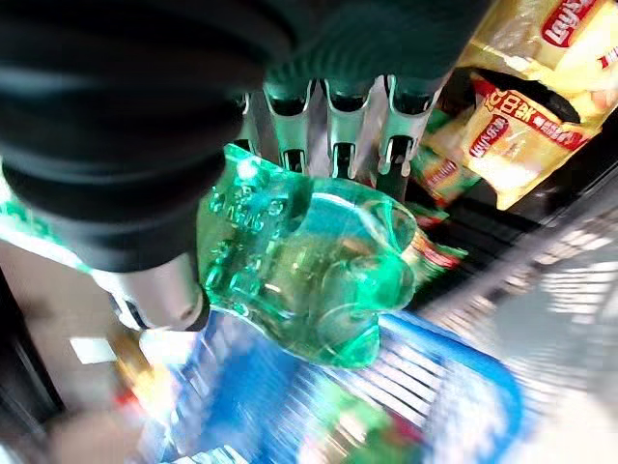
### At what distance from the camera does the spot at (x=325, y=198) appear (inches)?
~4.6 inches

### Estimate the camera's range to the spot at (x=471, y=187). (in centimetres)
~49.2 centimetres

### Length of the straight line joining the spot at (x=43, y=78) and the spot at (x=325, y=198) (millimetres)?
~90 millimetres

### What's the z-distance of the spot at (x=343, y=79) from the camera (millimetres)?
~88 millimetres

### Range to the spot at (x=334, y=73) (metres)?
~0.083 metres

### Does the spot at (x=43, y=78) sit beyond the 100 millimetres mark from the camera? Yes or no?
no

